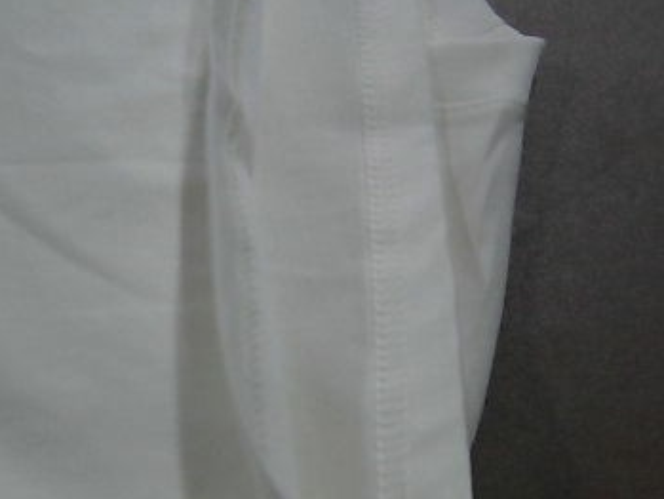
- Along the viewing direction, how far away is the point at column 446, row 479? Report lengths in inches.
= 7.7
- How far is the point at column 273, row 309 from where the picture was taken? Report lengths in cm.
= 21.6
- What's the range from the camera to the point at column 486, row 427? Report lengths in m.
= 0.204
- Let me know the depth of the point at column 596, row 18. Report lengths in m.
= 0.264
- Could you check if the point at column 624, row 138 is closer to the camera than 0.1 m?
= No.
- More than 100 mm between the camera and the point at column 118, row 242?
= Yes.
